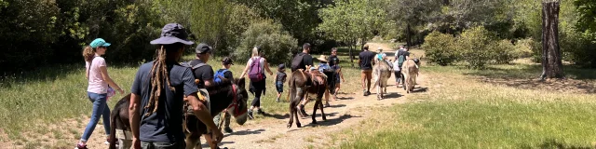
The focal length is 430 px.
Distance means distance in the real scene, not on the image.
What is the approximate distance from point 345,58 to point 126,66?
2348 centimetres

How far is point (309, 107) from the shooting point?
11992 mm

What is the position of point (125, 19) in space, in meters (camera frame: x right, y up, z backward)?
(-9.10, 2.92, -22.45)

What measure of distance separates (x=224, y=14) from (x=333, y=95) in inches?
611

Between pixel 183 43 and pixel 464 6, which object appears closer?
pixel 183 43

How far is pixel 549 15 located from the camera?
64.0ft

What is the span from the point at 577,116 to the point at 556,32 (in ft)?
39.7

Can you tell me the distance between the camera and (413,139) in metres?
7.43

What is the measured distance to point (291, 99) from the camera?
894 centimetres

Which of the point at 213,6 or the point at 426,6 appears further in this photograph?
the point at 426,6

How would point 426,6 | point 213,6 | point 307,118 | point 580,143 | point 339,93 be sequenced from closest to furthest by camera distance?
point 580,143, point 307,118, point 339,93, point 213,6, point 426,6

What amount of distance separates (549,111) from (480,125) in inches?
107

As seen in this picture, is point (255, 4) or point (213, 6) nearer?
point (213, 6)

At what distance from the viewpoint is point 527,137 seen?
7.45 m

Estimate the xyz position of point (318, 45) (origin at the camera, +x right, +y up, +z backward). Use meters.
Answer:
(2.01, 2.95, -42.88)

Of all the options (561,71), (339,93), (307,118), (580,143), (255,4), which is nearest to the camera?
(580,143)

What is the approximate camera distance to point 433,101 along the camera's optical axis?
41.0ft

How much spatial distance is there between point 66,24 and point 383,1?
143 feet

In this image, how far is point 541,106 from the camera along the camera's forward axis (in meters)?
10.8

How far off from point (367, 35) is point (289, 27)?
328 inches

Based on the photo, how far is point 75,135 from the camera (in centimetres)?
769

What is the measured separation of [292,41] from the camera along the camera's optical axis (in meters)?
28.5

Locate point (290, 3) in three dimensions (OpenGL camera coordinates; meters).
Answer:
(-0.69, 6.20, -37.06)
